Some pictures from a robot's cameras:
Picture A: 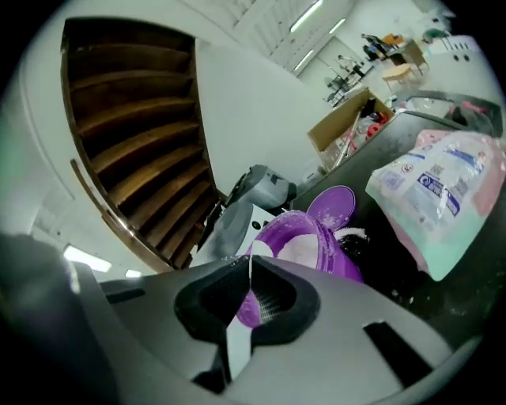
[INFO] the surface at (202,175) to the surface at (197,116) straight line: 31.4 inches.
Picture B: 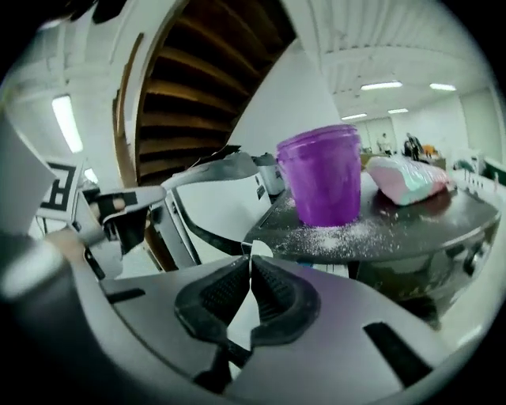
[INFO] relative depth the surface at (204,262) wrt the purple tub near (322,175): 13.6 inches.
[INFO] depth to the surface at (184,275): 2.5 inches.
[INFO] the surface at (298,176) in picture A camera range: 59.3 inches.
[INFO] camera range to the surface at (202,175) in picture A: 64.8 inches.
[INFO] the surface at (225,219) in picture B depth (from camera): 18.0 inches.
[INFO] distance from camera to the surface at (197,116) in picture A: 46.8 inches.
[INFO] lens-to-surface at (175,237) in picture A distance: 50.6 inches.
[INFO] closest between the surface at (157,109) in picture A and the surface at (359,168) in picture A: The surface at (359,168) in picture A.
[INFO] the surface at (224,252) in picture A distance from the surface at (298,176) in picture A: 54.4 inches.
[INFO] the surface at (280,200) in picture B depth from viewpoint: 16.3 inches.
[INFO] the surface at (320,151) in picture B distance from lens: 6.2 inches.
